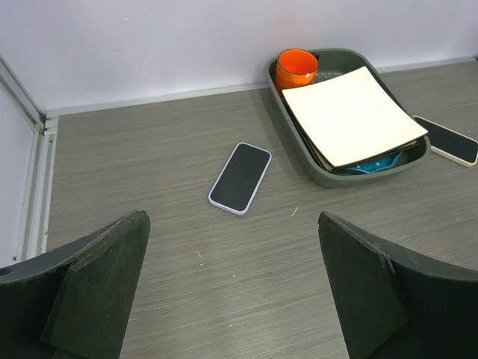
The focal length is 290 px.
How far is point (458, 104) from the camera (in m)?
0.712
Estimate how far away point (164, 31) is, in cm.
57.0
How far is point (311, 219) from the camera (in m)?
0.528
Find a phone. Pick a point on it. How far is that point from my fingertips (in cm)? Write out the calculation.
Where the fingertips would meet: pixel (233, 217), depth ≈ 14.9 cm
Phone: pixel (236, 186), depth ≈ 54.4 cm
Ahead = object depth − fingertip depth = 54.4 − 14.9 = 39.5 cm
Right of the fingertips ≈ -0.3 cm
Down from the fingertips ≈ -0.8 cm
Distance = √(ahead² + right² + down²) = √(39.5² + (-0.3)² + (-0.8)²) = 39.5 cm
